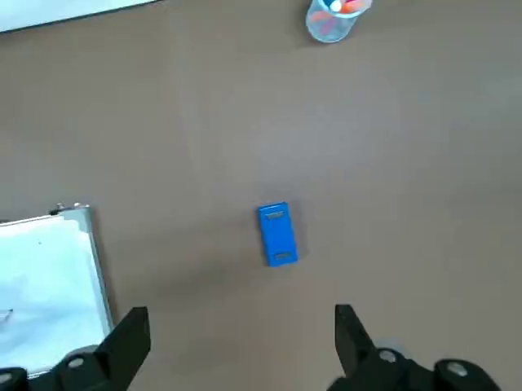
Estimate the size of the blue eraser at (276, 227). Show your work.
Real size ≈ 10.6 cm
Edges: (272, 204), (283, 264)
Apparent size = √((283 − 272)² + (264 − 204)²) = 61 px
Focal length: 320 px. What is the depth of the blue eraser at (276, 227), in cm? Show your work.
Distance from the camera = focal length × real size ÷ apparent size = 320 × 10.6 ÷ 61 = 55.6 cm
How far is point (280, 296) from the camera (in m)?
0.59
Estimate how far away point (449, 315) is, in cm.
59.4
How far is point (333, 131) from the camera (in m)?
0.57
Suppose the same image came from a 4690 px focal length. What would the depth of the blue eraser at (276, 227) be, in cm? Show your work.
Distance from the camera = focal length × real size ÷ apparent size = 4690 × 10.6 ÷ 61 = 815.0 cm
